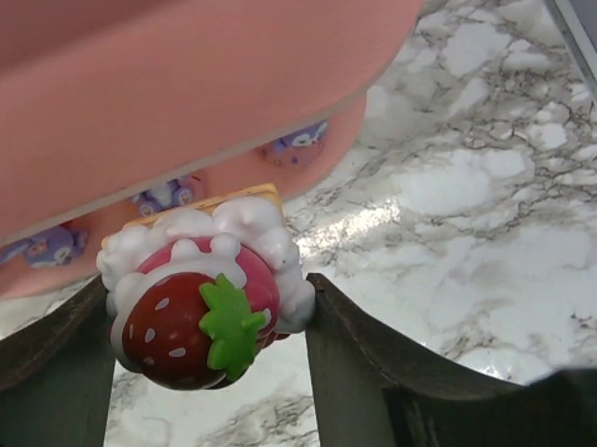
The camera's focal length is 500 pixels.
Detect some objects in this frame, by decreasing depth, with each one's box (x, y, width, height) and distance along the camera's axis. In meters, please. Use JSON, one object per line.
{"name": "small purple figurine", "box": [131, 177, 65, 40], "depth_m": 0.365}
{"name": "small purple figurine", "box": [260, 121, 68, 47], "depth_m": 0.360}

